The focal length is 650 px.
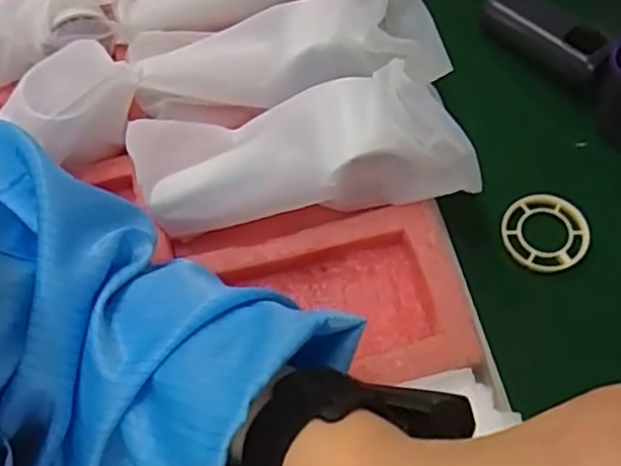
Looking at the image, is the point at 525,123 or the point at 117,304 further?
the point at 525,123

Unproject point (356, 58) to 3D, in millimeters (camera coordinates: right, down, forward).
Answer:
(25, -99, 372)

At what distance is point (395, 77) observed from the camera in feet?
1.232

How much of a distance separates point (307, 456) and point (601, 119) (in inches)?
12.74

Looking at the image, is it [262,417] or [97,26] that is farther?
[97,26]

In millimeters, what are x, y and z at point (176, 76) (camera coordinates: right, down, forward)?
(-85, -99, 410)

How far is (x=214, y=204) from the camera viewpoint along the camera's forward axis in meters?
0.378

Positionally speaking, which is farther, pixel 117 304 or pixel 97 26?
pixel 97 26

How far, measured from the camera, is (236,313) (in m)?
0.293

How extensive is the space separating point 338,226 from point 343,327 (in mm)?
100

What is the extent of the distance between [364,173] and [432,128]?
1.77 inches

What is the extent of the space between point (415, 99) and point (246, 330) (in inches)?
6.65

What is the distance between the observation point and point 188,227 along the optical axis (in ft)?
1.274

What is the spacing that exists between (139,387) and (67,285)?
0.177 feet

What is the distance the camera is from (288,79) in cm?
38.4

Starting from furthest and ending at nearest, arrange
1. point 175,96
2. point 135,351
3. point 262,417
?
point 175,96 → point 135,351 → point 262,417

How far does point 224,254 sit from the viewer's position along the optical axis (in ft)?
1.269

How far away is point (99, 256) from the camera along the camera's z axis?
0.976 ft

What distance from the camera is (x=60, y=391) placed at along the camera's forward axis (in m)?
0.274

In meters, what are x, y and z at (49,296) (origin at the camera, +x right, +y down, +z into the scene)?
(-0.109, 0.026, 0.270)

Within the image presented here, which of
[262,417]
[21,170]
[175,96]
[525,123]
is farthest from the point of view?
[525,123]

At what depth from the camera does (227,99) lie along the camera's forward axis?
41.0cm

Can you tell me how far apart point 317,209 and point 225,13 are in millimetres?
142
